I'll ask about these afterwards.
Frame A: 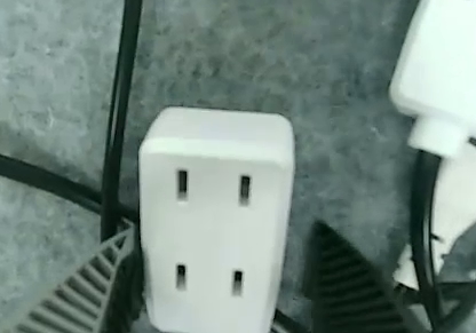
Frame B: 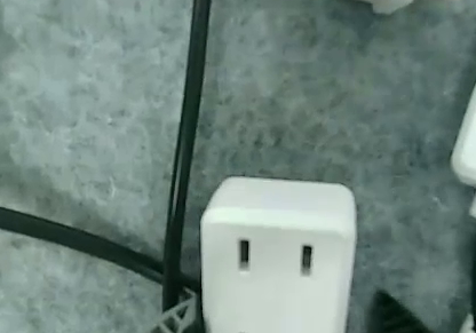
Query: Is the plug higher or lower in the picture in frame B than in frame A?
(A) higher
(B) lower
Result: B
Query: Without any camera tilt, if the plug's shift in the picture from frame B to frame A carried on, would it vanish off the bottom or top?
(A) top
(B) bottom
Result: A
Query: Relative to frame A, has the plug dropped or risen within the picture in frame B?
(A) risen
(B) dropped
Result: B
